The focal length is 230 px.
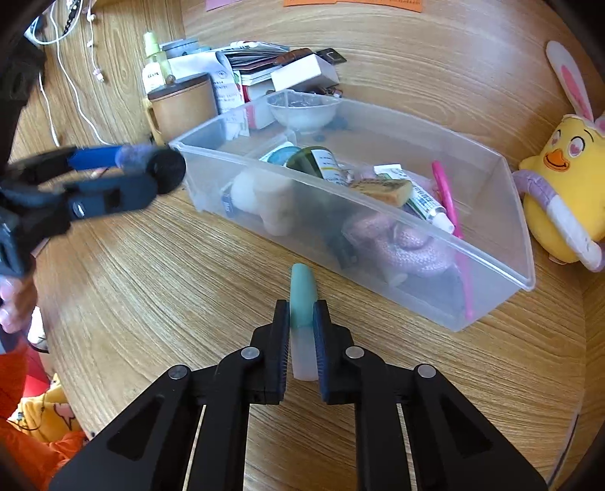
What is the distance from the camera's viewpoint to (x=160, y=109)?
0.220 metres

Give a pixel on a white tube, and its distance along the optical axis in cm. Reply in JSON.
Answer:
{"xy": [424, 200], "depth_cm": 12.5}

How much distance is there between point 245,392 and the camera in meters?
0.064

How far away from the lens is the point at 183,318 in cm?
14.5

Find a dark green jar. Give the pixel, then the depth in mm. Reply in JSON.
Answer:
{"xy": [318, 162], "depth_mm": 160}

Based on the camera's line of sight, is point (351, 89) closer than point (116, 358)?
No

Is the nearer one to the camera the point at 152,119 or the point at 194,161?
the point at 194,161

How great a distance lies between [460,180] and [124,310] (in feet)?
1.090

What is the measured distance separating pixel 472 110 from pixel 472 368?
30.8 cm

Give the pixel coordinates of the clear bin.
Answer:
(492, 261)

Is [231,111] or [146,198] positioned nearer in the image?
[146,198]

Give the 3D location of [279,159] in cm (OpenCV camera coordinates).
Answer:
(-1.9, -9.3, 22.3)

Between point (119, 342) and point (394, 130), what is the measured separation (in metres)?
0.309

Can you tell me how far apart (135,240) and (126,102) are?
13.18 inches

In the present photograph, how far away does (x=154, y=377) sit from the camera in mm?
117

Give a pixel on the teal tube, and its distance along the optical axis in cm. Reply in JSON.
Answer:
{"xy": [301, 295], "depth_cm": 13.5}

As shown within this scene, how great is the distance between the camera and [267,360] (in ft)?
0.248

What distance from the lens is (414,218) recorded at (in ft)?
0.303

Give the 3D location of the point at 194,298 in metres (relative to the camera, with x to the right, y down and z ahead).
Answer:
(-0.075, 0.034, 0.155)

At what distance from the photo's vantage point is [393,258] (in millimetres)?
117

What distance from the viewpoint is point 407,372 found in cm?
7.0
